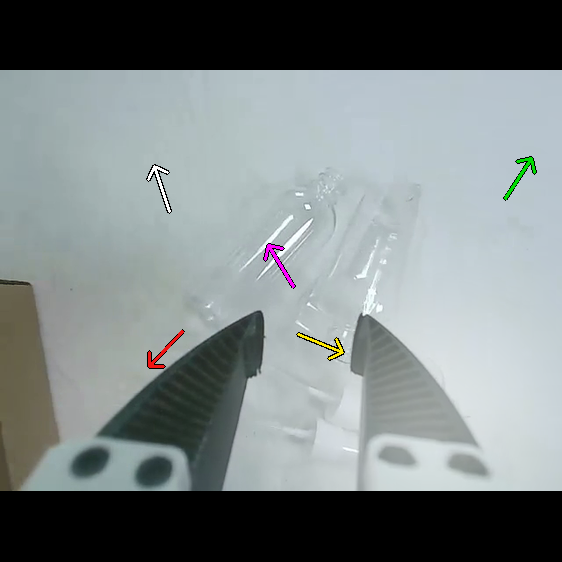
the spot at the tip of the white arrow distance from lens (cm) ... 25.8
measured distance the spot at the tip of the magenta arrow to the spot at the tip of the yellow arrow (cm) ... 8.4
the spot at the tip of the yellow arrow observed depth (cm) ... 25.4
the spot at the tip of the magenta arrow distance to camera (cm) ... 25.6
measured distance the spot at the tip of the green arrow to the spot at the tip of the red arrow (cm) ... 28.5
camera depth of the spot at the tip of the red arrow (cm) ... 24.7
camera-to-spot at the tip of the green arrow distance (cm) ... 26.7
